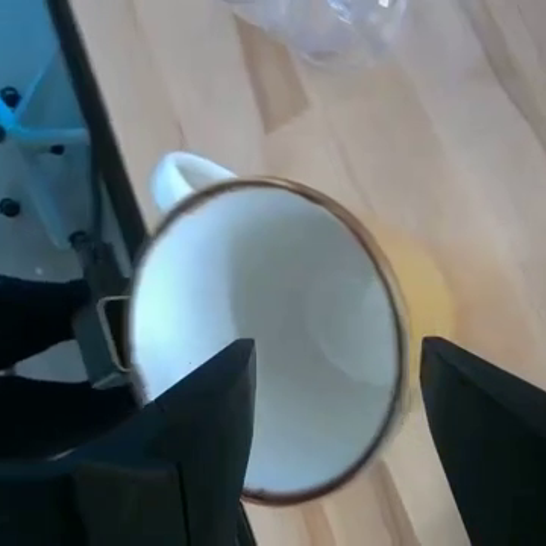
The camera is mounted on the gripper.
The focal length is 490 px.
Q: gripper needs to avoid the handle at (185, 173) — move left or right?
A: right
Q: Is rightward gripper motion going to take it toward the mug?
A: nope
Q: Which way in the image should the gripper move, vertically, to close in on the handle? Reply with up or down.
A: up
